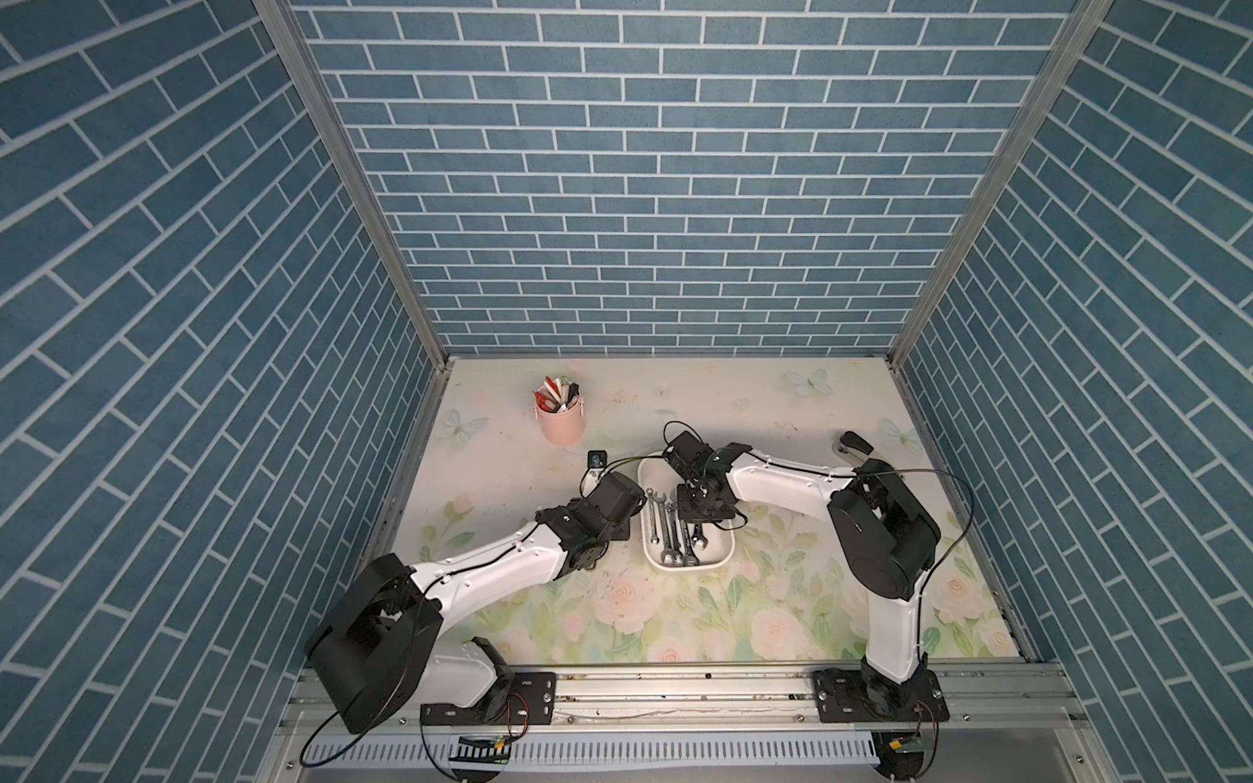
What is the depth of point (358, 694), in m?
0.414
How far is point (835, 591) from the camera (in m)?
0.867
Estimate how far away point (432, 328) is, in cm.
117.9
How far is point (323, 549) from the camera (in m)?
0.823
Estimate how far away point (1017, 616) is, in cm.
88.3
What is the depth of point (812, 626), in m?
0.828
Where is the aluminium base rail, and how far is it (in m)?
(691, 693), 0.766 m
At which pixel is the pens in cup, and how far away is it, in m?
(558, 394), 1.032 m
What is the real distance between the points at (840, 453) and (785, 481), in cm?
50.2
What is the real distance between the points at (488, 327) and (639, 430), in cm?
46.6
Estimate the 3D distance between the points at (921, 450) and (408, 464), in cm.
114.5
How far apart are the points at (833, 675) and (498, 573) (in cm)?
58.3
